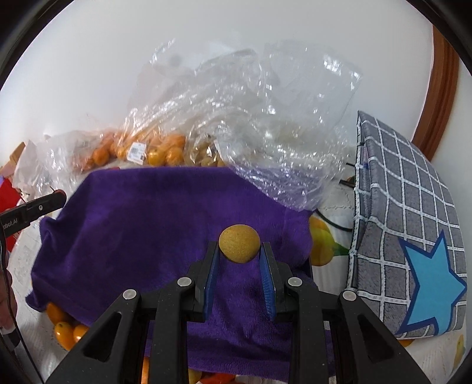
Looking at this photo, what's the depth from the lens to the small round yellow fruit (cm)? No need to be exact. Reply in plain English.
It's about 11 cm away.
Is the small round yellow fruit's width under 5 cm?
Yes.
